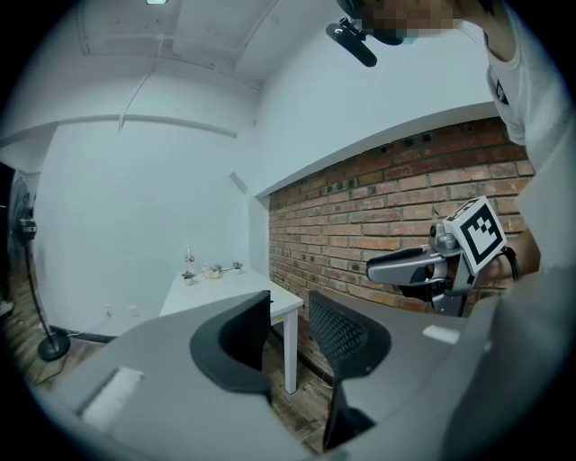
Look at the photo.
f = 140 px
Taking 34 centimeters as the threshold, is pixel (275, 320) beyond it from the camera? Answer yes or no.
Yes

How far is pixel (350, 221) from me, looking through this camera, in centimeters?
Looks like 63 centimeters.

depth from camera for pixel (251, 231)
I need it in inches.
Close to 48 inches.

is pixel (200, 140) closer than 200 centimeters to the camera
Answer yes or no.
Yes

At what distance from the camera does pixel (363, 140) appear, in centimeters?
It's 44 centimeters away.

